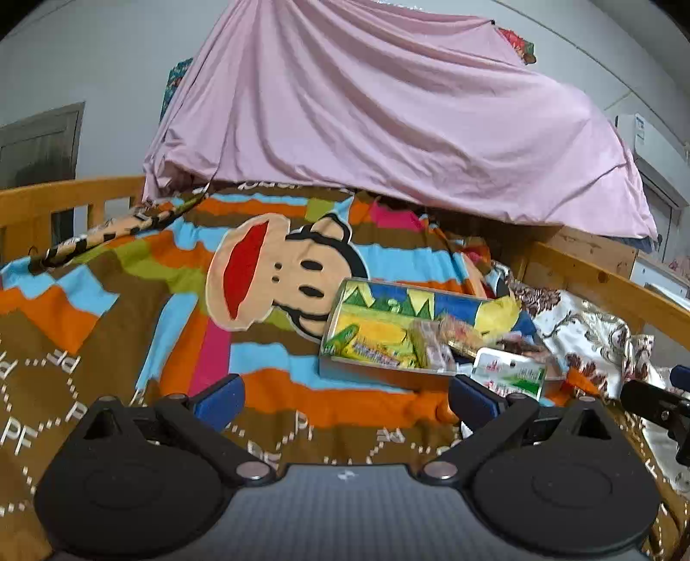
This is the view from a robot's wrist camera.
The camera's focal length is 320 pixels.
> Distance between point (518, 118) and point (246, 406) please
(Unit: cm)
~88.9 cm
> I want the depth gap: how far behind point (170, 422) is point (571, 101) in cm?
Close to 54.0 cm.
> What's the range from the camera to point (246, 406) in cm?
29.5 cm from the camera.
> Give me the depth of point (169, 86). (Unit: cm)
Roughly 88.4 cm from the viewpoint.
